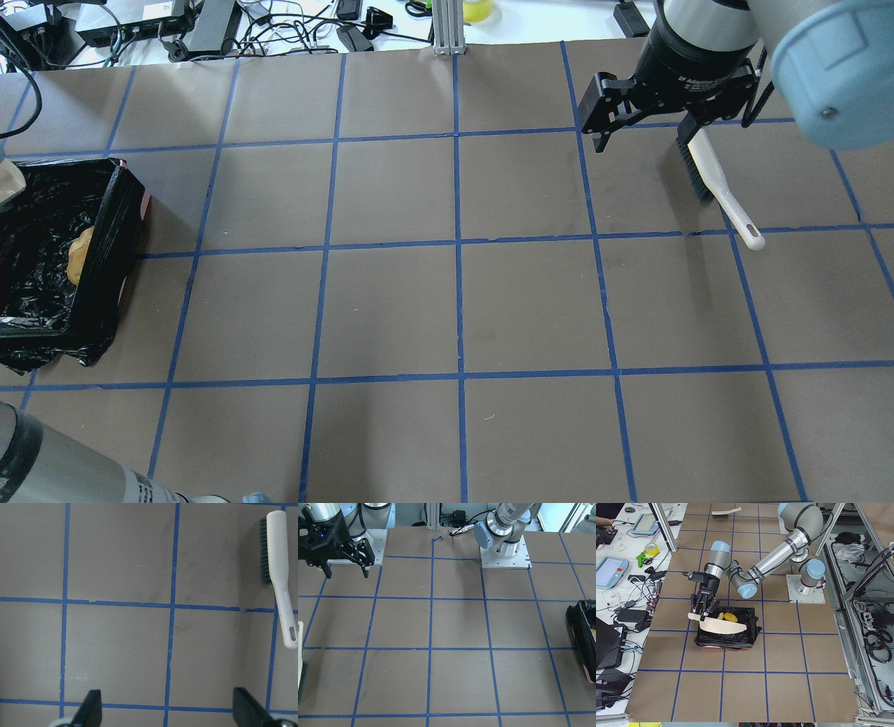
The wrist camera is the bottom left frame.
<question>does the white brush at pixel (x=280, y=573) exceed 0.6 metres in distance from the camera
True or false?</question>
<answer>False</answer>
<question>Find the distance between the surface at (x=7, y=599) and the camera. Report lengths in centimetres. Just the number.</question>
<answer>48.7</answer>
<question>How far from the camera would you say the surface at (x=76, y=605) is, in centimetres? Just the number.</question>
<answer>48.9</answer>
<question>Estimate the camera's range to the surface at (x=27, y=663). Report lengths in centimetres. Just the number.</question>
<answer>49.6</answer>
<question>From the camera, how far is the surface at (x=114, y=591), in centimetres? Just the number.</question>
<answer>48.7</answer>
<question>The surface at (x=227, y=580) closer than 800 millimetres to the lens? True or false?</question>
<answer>True</answer>
